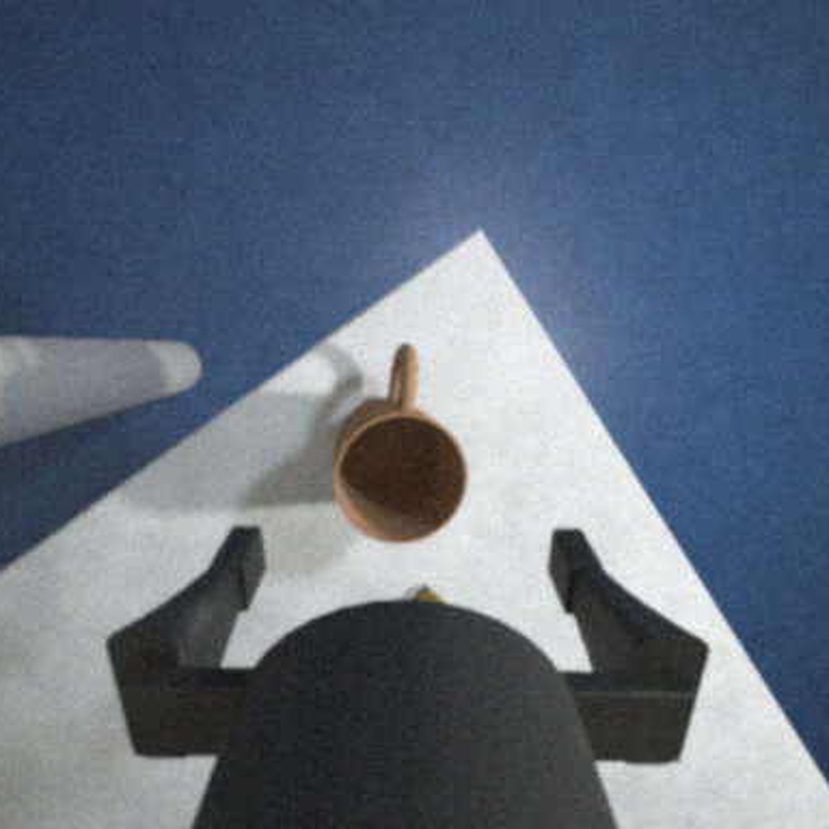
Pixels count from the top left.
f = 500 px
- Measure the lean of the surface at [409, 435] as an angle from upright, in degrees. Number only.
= 90
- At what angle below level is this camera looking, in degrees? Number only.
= 78
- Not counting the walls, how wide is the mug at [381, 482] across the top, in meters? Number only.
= 0.068
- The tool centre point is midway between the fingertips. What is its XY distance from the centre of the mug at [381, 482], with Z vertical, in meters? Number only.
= 0.014
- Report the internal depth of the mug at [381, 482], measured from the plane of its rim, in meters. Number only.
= 0.075
